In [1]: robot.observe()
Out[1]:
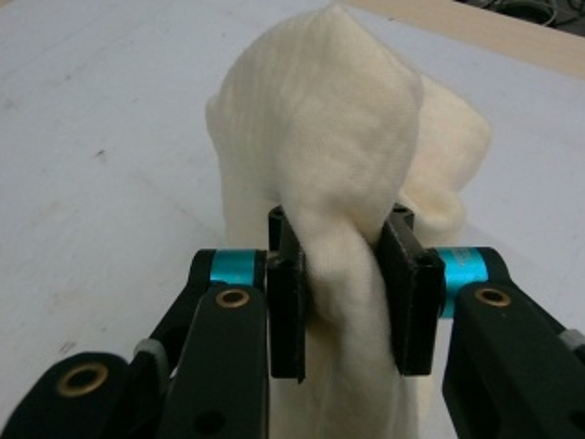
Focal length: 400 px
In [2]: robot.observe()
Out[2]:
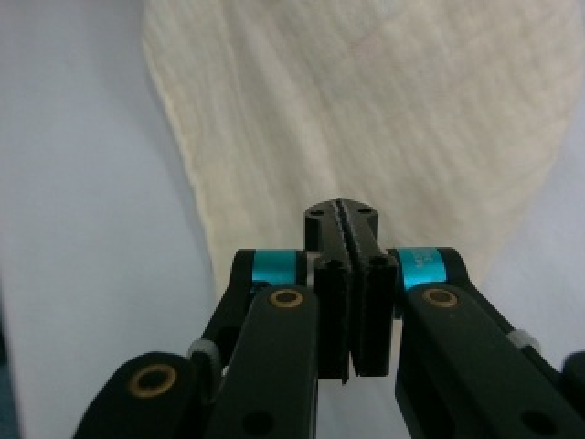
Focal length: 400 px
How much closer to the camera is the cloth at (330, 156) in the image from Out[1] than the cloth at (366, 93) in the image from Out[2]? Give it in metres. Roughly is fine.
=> 0.07 m
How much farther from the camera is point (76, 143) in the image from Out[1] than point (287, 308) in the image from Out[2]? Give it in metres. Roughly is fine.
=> 0.25 m
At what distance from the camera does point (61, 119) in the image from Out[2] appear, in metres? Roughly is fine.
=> 0.17 m
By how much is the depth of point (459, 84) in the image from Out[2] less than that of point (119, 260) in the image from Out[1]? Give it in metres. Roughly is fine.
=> 0.08 m
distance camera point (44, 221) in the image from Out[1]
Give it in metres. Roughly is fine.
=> 0.27 m
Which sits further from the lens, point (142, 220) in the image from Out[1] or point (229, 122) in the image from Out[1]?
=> point (142, 220) in the image from Out[1]
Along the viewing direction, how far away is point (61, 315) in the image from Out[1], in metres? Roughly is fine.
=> 0.23 m
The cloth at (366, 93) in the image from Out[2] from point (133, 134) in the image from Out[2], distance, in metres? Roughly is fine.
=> 0.10 m
